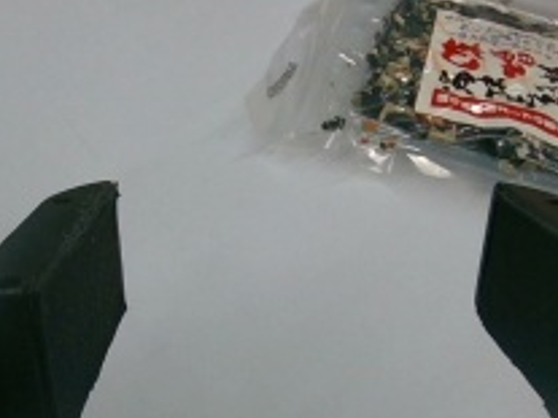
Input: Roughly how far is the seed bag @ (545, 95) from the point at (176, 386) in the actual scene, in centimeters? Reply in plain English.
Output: The point at (176, 386) lies at a distance from the seed bag @ (545, 95) of about 22.6 centimeters.
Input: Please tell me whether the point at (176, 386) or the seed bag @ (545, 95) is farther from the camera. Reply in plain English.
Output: Measured from the camera, the farther of the point at (176, 386) and the seed bag @ (545, 95) is the seed bag @ (545, 95).
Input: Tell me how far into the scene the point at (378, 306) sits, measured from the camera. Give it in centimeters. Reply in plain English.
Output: The distance between the lens and the point at (378, 306) is 21.7 centimeters.
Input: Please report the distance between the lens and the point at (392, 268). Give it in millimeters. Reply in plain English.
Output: In camera coordinates, the point at (392, 268) has a depth of 230 millimeters.
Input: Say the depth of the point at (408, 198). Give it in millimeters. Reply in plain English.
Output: Measured from the camera, the point at (408, 198) is 258 millimeters away.
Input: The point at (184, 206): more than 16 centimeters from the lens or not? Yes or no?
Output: yes
